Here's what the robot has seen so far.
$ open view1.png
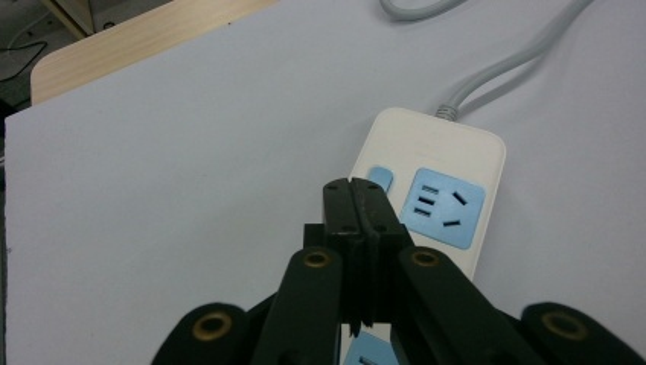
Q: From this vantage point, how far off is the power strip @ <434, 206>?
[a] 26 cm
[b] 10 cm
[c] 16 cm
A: c
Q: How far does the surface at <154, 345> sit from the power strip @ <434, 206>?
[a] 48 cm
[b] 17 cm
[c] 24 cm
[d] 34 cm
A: b
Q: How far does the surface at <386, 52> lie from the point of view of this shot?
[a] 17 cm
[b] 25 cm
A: b
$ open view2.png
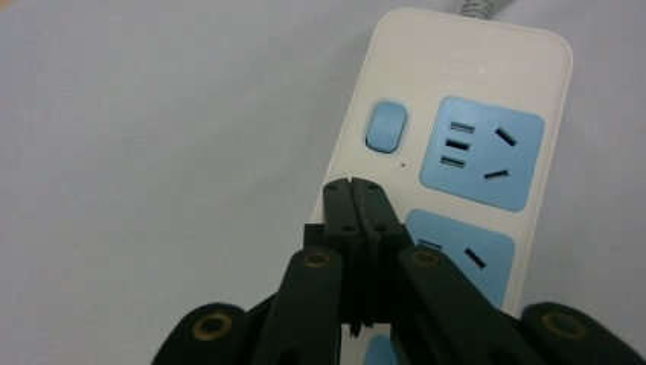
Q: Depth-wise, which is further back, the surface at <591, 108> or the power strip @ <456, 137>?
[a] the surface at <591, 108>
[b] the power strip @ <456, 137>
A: a
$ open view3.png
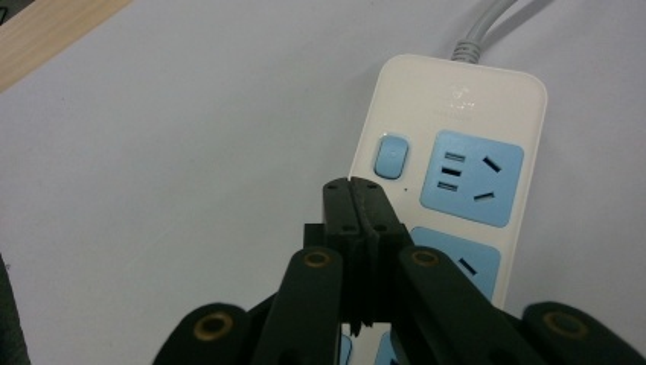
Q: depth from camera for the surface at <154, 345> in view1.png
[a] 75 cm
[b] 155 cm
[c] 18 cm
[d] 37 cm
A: c
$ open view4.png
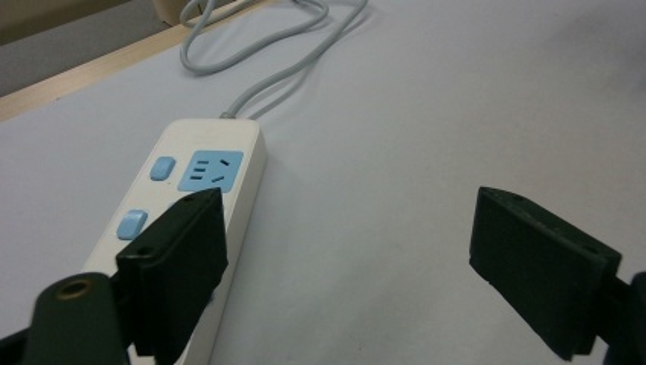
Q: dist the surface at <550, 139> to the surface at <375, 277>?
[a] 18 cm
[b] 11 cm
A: a
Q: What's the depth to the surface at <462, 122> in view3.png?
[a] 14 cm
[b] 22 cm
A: a
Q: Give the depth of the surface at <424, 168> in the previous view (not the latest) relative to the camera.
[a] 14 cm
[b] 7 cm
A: a
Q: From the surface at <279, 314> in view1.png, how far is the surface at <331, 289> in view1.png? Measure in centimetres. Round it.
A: 1 cm.
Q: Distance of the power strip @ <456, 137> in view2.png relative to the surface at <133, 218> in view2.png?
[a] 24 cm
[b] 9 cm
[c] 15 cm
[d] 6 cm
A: c
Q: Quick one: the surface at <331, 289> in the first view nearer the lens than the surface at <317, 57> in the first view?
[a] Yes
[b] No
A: a
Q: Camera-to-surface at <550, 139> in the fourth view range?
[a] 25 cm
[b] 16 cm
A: a
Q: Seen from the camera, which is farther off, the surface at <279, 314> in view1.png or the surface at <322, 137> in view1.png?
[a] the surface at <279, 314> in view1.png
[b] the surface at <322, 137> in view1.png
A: b
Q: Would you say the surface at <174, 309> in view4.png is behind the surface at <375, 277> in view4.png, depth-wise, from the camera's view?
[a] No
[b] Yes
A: a
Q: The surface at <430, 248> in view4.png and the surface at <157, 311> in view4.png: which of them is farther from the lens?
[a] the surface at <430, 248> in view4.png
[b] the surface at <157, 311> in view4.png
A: a
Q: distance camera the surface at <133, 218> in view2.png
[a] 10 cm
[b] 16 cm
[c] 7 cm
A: b
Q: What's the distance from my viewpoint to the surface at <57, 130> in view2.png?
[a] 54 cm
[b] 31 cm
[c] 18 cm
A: c
